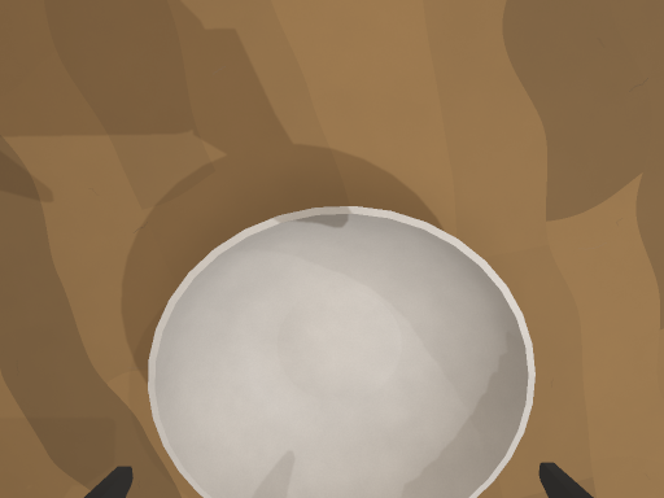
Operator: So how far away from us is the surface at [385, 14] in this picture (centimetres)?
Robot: Roughly 19.2 cm
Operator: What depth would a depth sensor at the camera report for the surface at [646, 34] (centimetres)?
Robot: Roughly 19.5 cm
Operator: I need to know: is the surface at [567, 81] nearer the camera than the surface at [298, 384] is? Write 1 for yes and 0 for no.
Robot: 1
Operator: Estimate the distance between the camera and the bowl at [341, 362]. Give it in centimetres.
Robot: Roughly 23.3 cm
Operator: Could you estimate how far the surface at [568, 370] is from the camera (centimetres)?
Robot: Roughly 23.9 cm
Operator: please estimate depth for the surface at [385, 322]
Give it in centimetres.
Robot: Roughly 22.7 cm
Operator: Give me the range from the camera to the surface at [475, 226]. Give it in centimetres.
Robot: Roughly 21.7 cm
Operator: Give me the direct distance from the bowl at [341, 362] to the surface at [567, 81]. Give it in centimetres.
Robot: Roughly 17.9 cm
